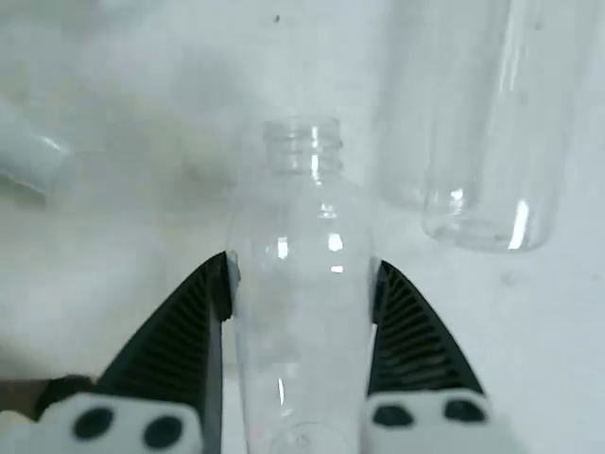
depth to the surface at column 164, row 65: 13.4 cm
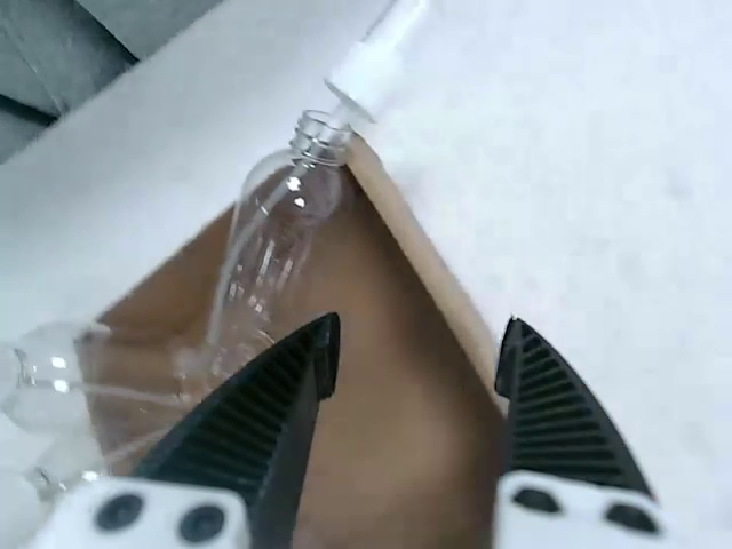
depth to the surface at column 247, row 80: 30.1 cm
